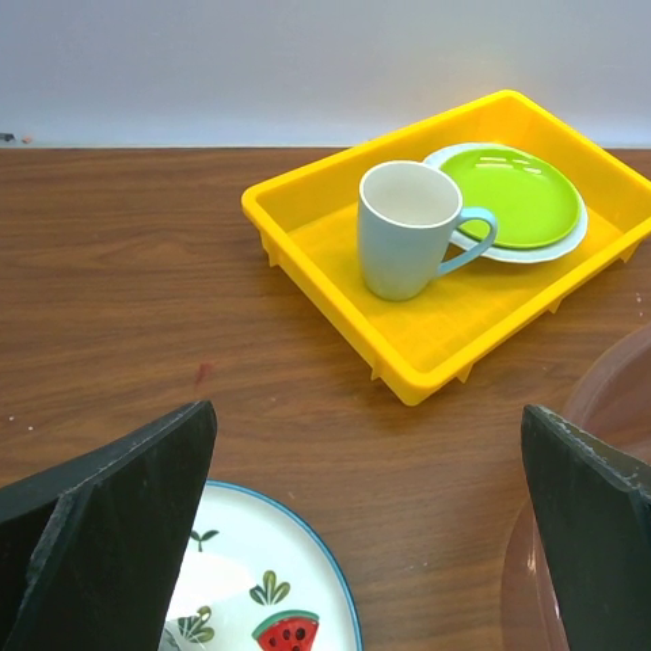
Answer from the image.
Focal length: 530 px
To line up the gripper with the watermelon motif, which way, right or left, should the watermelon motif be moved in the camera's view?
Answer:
right
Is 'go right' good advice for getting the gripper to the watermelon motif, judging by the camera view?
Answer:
no
